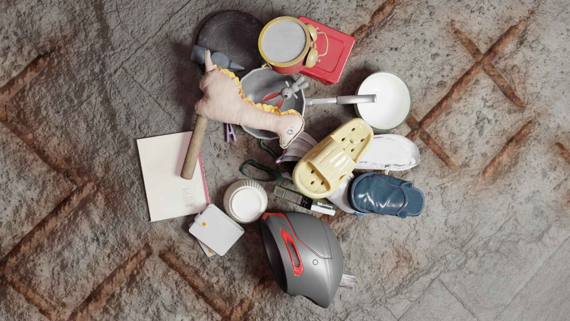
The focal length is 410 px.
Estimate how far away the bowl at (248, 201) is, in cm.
103.3
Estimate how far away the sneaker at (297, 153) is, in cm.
102.0
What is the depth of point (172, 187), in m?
1.022
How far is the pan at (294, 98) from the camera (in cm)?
101.9
